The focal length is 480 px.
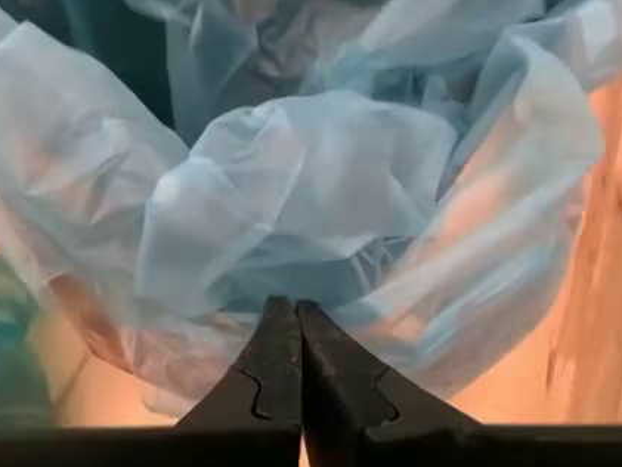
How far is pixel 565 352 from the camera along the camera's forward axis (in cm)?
33.7

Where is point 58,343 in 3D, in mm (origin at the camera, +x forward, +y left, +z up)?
(303, 171, -74)

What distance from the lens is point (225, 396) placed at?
0.06 m

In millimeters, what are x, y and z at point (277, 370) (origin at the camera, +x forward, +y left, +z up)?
(72, 5, -21)

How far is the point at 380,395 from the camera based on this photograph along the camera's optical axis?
0.07 m

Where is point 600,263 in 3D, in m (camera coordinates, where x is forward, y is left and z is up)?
(0.364, -0.204, -0.022)

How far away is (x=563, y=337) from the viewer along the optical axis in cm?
34.1

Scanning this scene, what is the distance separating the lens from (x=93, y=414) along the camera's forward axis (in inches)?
11.38

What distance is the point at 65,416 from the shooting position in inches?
11.30

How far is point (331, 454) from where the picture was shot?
0.07m

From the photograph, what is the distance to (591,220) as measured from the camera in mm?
377

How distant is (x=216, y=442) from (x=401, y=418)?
0.107 ft

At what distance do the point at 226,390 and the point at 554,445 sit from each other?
1.61 inches

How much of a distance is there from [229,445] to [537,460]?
2.3 centimetres

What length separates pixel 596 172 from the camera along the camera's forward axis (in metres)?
0.39
